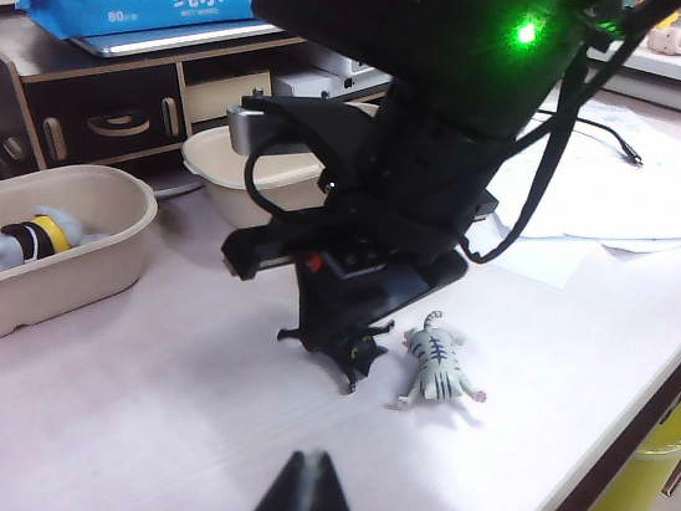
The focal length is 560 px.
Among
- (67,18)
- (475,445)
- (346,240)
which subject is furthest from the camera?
(67,18)

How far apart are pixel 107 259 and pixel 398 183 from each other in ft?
0.617

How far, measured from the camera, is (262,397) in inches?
11.36

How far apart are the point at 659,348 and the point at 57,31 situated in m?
0.435

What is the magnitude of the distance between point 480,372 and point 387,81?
0.354 meters

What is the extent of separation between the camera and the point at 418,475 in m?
0.251

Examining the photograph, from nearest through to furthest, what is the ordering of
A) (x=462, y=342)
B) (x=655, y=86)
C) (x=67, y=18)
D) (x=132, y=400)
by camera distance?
(x=132, y=400)
(x=462, y=342)
(x=67, y=18)
(x=655, y=86)

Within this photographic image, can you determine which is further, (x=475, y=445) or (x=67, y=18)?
(x=67, y=18)

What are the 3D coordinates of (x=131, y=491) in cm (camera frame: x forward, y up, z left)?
(24.7, -10.0, 8.8)

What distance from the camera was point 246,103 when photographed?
0.932 feet

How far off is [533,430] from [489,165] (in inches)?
5.43

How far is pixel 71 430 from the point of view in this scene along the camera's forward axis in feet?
0.895

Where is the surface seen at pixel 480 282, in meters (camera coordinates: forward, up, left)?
(0.368, -0.018, -0.092)

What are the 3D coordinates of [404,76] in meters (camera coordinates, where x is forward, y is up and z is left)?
(0.193, 0.062, -0.022)

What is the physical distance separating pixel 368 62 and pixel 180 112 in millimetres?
274

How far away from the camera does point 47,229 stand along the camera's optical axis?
0.349 metres

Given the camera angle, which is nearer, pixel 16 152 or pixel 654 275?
pixel 654 275

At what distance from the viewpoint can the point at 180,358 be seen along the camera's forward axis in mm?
312

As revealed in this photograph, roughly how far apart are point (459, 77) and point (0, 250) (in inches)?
10.89

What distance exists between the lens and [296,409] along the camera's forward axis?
0.282 meters

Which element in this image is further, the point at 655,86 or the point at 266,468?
the point at 655,86

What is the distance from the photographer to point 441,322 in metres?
0.335

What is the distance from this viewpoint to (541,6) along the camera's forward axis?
0.170m
